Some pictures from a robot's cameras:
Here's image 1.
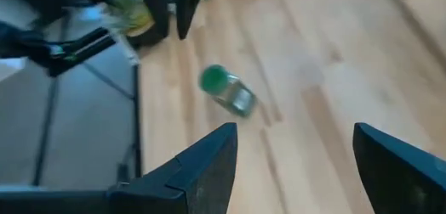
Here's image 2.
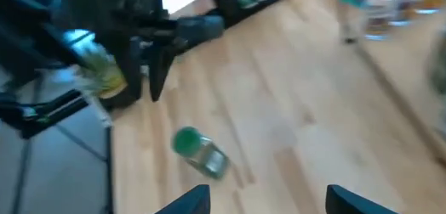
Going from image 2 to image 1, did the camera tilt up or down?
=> down
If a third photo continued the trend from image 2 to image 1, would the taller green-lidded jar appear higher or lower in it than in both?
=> higher
